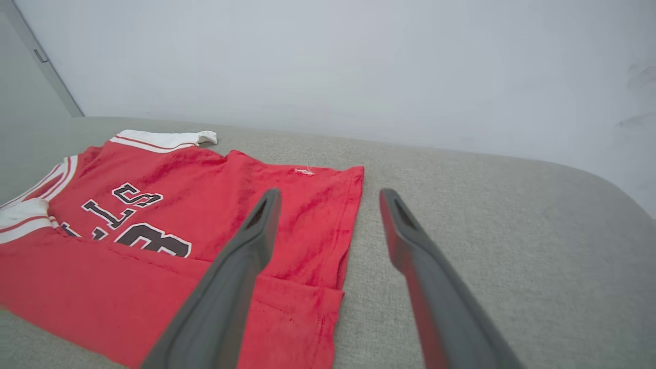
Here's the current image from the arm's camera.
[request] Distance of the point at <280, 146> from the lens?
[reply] Around 0.396 m.
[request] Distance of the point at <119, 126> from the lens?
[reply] Around 0.482 m.
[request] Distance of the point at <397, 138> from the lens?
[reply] Around 0.570 m.
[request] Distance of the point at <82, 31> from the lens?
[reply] Around 0.604 m.
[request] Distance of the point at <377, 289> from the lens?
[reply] Around 0.205 m.
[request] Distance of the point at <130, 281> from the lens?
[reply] Around 0.211 m.
